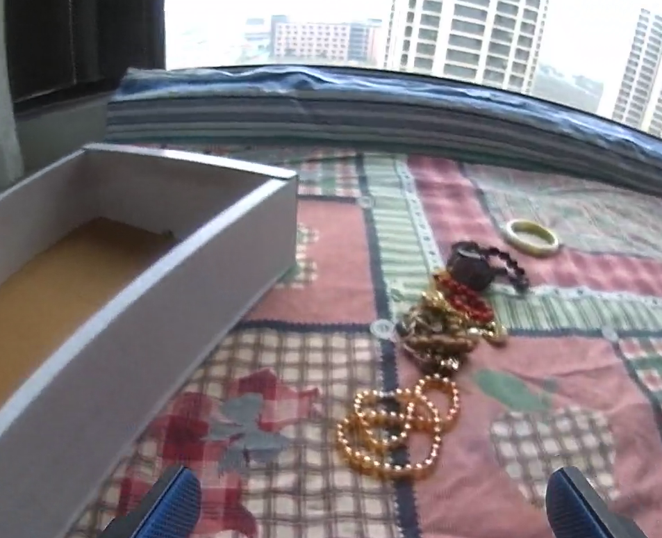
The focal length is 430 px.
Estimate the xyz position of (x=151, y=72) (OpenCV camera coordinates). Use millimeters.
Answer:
(-344, -387, 711)

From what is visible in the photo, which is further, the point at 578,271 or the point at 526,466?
the point at 578,271

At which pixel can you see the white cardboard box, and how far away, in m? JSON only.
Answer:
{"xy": [83, 334], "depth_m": 0.210}

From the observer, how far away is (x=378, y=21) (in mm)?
771

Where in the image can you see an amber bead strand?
[399, 428]

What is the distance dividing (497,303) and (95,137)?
748 millimetres

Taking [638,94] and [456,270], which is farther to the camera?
[638,94]

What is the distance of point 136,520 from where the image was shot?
7.6 centimetres

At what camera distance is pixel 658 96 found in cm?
77.9

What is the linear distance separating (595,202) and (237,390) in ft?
2.241

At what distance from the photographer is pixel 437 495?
240mm

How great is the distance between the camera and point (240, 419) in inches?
11.17

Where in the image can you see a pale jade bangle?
[533, 235]

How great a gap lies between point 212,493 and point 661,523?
328 mm

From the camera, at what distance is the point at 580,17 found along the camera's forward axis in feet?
2.344

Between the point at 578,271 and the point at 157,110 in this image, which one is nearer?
the point at 578,271

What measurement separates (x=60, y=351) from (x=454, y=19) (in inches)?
34.82

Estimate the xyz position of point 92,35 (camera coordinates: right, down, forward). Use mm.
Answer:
(-511, -522, 718)

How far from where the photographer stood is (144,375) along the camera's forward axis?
10.23 inches

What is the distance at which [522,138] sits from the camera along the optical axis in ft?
2.338
